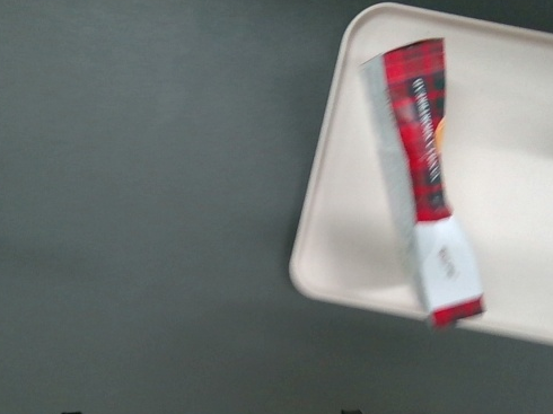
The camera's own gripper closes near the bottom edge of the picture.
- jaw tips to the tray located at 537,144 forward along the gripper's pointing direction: 24.7 centimeters
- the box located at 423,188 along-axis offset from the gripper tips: 15.8 centimeters
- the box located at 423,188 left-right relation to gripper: Right
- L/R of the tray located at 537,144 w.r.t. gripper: Right
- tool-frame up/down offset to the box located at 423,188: Up: 8.6 centimeters
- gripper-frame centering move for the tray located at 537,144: Right: 27.8 centimeters and up: 12.7 centimeters
